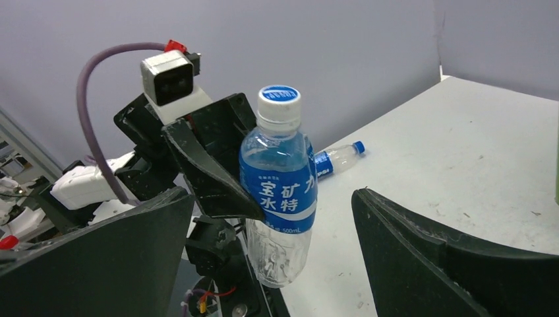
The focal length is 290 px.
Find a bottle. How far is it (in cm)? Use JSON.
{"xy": [280, 185], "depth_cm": 21.0}
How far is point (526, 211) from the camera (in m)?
0.450
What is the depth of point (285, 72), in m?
0.736
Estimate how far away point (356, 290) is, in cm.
46.2
